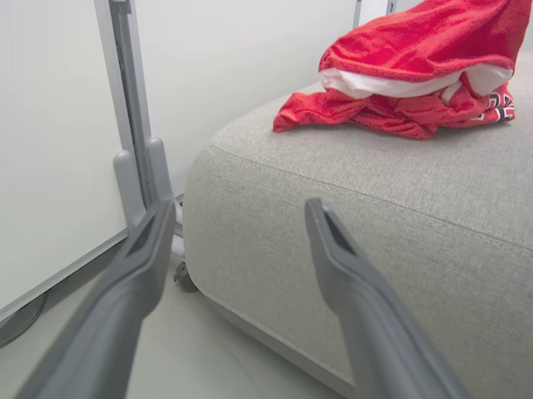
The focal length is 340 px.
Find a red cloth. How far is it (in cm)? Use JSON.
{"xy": [444, 43], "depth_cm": 32.5}
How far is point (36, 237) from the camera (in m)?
0.55
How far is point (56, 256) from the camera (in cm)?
58.7
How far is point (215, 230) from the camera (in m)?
0.43
